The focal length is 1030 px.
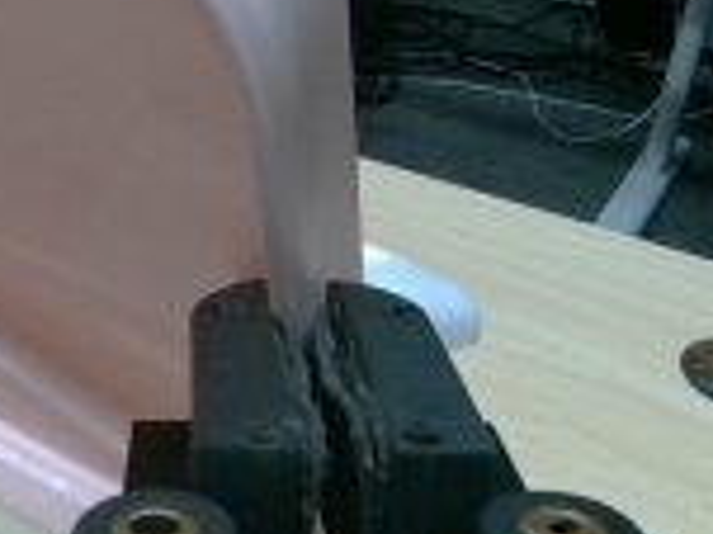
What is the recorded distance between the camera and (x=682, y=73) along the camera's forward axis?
1.712m

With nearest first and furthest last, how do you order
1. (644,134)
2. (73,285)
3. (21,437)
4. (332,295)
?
(332,295) → (73,285) → (21,437) → (644,134)

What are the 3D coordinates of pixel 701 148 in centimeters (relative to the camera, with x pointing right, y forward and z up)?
(60.5, 194.6, 20.9)

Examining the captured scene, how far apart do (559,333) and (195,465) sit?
0.422 m

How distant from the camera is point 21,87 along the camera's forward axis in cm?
16.0

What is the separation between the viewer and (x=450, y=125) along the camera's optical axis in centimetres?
198.0

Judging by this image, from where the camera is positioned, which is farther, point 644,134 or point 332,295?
point 644,134

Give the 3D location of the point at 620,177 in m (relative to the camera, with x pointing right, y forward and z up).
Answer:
(0.446, 1.858, 0.153)

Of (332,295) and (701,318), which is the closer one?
(332,295)

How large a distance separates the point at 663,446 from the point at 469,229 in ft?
0.534

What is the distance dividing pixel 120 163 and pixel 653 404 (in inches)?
13.49

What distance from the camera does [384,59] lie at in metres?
2.181

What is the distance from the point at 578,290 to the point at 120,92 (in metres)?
0.398

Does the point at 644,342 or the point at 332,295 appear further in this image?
the point at 644,342

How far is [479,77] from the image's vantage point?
7.086 ft

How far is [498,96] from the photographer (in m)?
2.084

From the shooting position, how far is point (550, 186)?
1.817 metres

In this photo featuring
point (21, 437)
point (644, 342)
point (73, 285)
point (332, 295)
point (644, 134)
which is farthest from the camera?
point (644, 134)

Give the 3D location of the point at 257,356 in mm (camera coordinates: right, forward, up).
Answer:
(-9, 90, -8)

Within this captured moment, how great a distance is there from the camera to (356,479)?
0.079m

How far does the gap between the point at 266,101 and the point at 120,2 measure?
4.4cm

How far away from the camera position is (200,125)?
0.428 feet

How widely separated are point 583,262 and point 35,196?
1.292 feet
